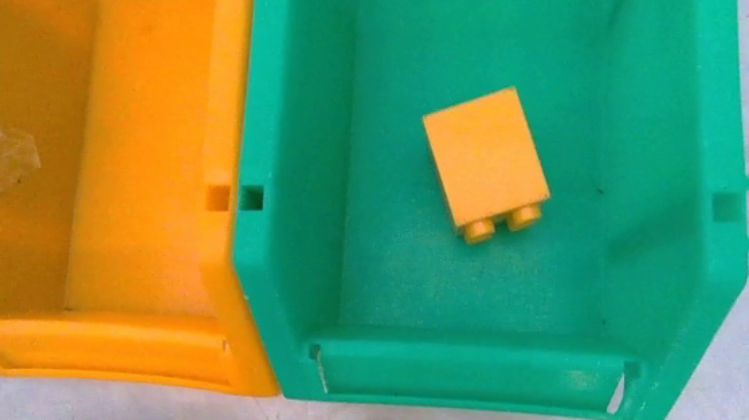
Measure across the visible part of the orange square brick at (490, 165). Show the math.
Actual size ≈ 3.1 cm
Endpoints: (442, 181), (535, 151)
Apparent size = √((535 − 442)² + (181 − 151)²) = 98 px
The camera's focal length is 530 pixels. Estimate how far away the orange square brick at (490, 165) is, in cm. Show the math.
Distance = focal length × actual size ÷ apparent size = 530 × 3.1 ÷ 98 = 16.8 cm
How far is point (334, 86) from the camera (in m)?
0.18
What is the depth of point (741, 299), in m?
0.19
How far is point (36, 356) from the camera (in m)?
0.18
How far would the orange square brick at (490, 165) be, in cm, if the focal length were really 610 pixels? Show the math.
Distance = focal length × actual size ÷ apparent size = 610 × 3.1 ÷ 98 = 19.3 cm
